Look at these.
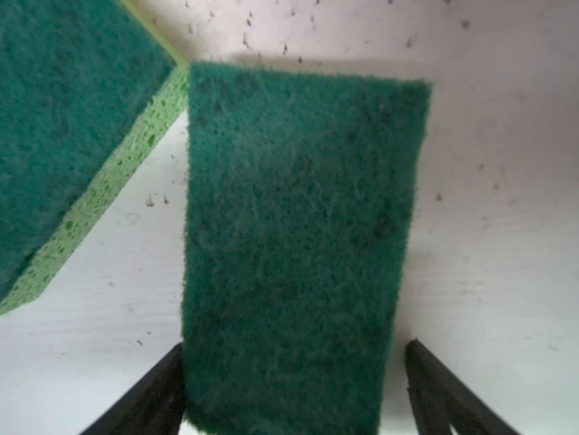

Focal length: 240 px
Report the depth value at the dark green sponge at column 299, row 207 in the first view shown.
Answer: Roughly 0.073 meters.
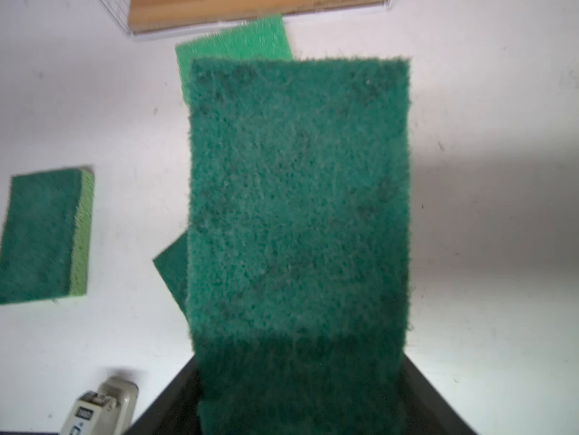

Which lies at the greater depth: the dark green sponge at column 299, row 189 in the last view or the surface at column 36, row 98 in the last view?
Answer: The surface at column 36, row 98 in the last view.
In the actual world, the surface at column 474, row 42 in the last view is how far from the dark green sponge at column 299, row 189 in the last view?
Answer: Roughly 0.302 meters.
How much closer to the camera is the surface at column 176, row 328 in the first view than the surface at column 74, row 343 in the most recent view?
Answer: 0.129 meters.
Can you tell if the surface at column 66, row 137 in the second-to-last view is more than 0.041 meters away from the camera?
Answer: Yes.
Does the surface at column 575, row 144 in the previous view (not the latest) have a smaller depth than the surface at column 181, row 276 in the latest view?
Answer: Yes.
